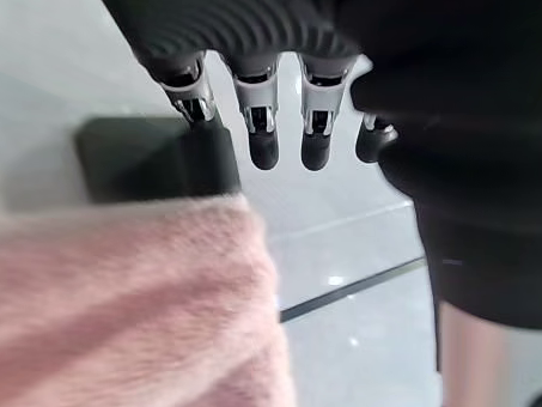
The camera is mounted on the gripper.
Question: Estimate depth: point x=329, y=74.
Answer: 13 centimeters

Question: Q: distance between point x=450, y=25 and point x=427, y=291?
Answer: 30 centimeters

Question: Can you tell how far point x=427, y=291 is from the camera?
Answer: 30 centimeters

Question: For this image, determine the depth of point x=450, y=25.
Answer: 4 centimeters

